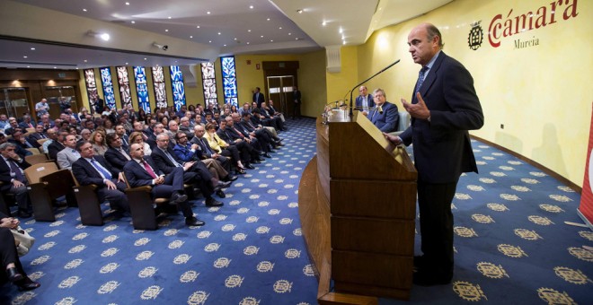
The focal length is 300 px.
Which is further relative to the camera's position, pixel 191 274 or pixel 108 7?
pixel 108 7

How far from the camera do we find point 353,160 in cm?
170

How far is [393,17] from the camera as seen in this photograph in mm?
8844

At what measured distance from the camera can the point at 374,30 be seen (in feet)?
36.9

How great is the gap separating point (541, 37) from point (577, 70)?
1.01 m

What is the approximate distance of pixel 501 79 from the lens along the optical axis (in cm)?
573

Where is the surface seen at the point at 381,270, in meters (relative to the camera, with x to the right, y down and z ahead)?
(0.52, 0.73, 1.83)

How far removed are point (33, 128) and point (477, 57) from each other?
1281cm

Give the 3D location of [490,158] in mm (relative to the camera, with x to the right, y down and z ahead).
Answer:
(3485, 105, 5344)

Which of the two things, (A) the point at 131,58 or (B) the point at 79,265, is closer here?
(B) the point at 79,265

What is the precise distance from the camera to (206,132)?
588 centimetres

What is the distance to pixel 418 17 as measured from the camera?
892 centimetres

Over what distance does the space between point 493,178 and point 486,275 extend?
8.62ft

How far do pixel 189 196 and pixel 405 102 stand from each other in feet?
12.0

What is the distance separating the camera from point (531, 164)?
484 centimetres

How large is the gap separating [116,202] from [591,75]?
6193 millimetres

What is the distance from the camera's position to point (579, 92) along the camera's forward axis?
3850 millimetres

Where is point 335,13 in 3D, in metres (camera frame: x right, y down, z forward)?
(0.85, -3.01, 6.44)

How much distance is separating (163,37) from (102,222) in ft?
27.6

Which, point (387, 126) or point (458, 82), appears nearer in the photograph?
point (458, 82)

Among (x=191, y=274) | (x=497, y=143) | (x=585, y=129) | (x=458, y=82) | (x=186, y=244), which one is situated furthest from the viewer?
(x=497, y=143)

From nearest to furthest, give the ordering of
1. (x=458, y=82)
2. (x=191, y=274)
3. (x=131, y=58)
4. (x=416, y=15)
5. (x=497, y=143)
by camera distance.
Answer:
(x=458, y=82)
(x=191, y=274)
(x=497, y=143)
(x=416, y=15)
(x=131, y=58)

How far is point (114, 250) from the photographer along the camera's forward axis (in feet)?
10.3
